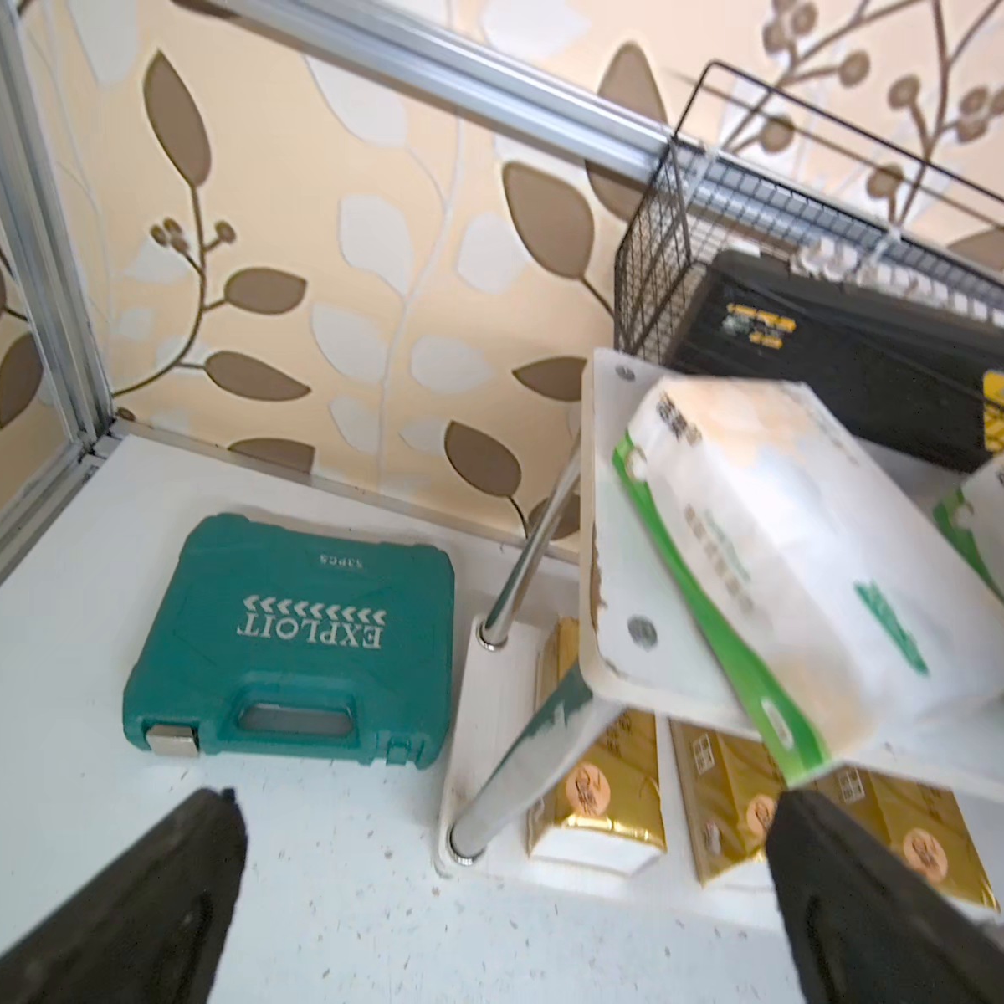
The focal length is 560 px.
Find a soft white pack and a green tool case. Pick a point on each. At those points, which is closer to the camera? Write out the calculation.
Soft white pack: at (859, 632), depth ~ 16.2 cm
Green tool case: at (296, 650), depth ~ 46.3 cm
Depths: 16.2 < 46.3
Answer: soft white pack
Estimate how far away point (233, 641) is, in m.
0.45
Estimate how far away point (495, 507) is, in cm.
68.3
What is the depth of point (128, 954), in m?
0.07
